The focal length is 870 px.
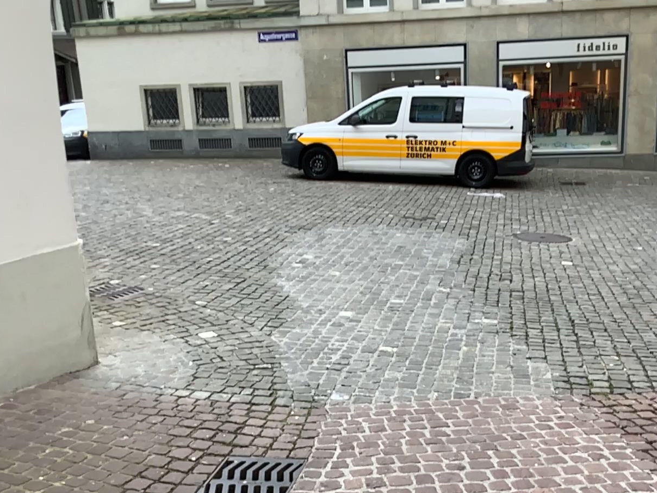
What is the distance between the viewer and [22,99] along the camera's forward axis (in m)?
4.87

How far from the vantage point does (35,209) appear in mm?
4904

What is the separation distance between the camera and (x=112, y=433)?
433cm

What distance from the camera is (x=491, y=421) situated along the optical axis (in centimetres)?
447

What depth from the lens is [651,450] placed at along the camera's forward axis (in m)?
4.06

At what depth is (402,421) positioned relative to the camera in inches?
177

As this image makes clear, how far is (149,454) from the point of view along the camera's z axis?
161 inches

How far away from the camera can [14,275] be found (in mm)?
4762
